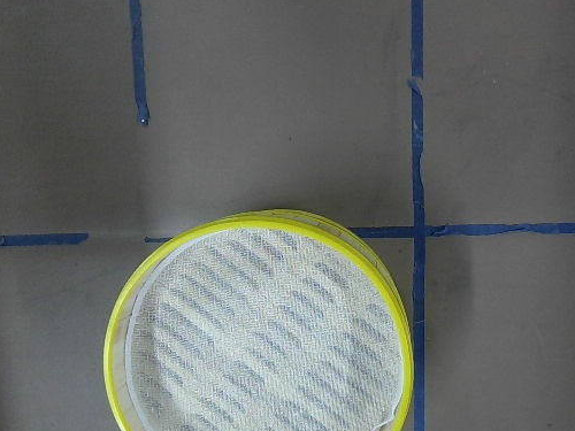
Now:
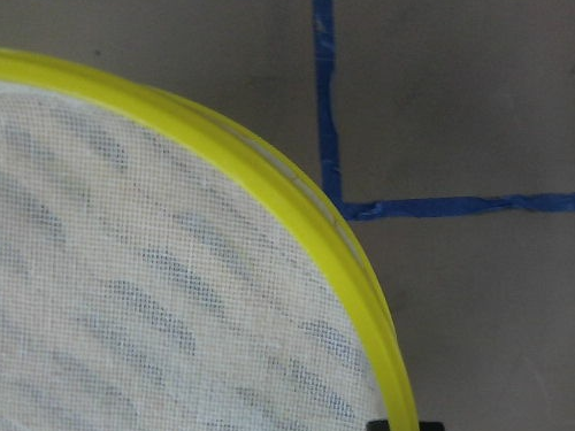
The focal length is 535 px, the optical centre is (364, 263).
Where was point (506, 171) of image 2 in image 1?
[520, 210]
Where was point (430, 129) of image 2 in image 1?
[477, 185]
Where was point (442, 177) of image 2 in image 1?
[482, 212]
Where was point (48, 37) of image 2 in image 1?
[262, 129]
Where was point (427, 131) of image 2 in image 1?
[475, 186]
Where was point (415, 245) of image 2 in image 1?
[466, 251]
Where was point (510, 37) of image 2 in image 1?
[523, 134]
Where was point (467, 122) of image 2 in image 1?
[498, 181]
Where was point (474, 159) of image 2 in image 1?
[501, 202]
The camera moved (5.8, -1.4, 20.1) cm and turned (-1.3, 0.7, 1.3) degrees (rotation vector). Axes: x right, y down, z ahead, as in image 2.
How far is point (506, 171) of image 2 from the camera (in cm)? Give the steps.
In image 1: (520, 210)
Lens distortion: small
Without the rotation = (520, 210) rotated by (1.3, -0.7, -1.3) degrees = (512, 194)
Shift in y = 194 − 171 = 23 px
Pixels from centre = 194 − 263 = -69 px
Depth = (focal length × move down − pixels from centre × move ahead) / shift = (535 × (-1.4) − (-69) × 20.1) / 23 = (-749 − (-1386.9)) / 23 = 637.9 / 23 = 27.7 cm
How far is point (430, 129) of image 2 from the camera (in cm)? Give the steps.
In image 1: (477, 185)
Lens distortion: small
Without the rotation = (477, 185) rotated by (1.3, -0.7, -1.3) degrees = (469, 170)
Shift in y = 170 − 129 = 41 px
Pixels from centre = 170 − 263 = -93 px
Depth = (focal length × move down − pixels from centre × move ahead) / shift = (535 × (-1.4) − (-93) × 20.1) / 41 = (-749 − (-1869.3)) / 41 = 1120.3 / 41 = 27.3 cm
